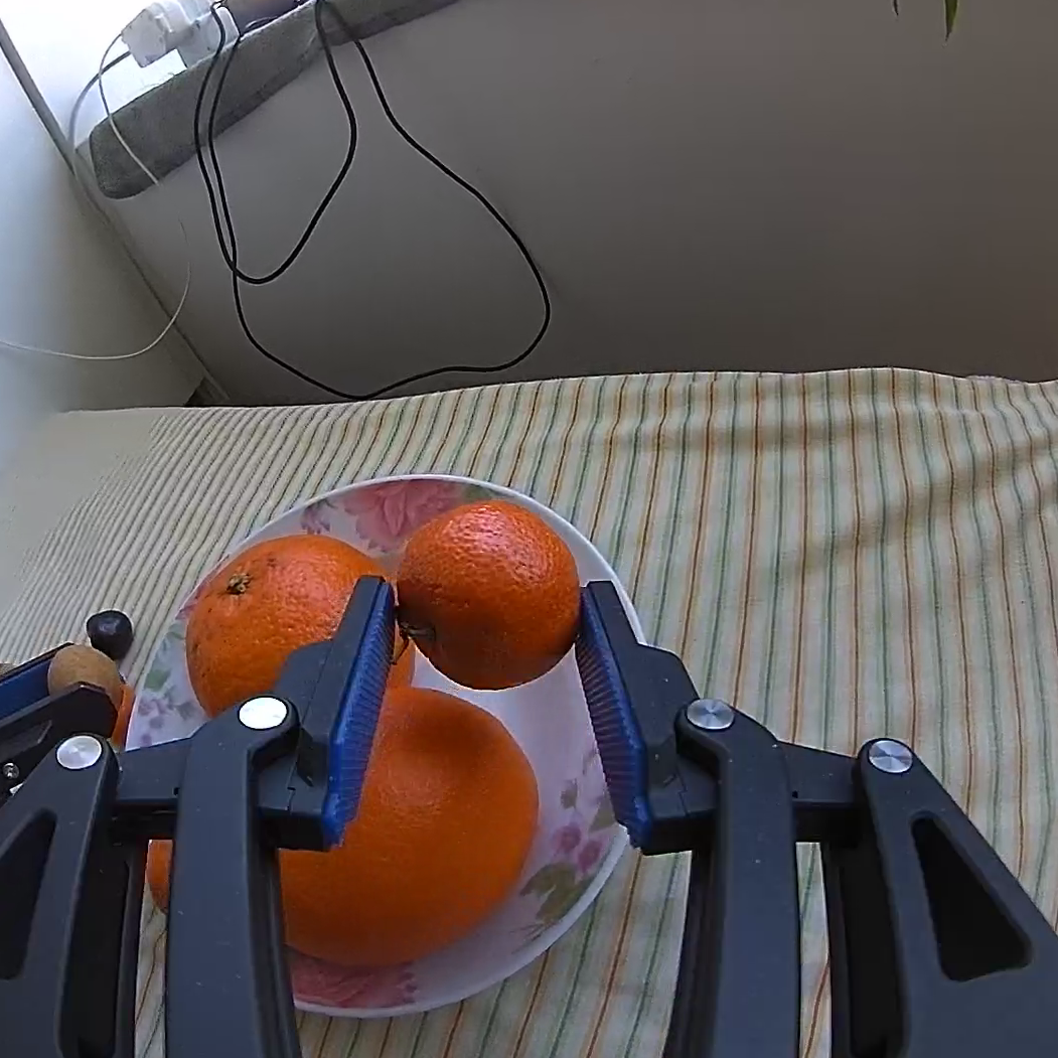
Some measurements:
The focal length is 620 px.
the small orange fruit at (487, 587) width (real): 34 millimetres
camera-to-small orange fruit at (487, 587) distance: 107 millimetres
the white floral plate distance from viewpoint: 124 millimetres
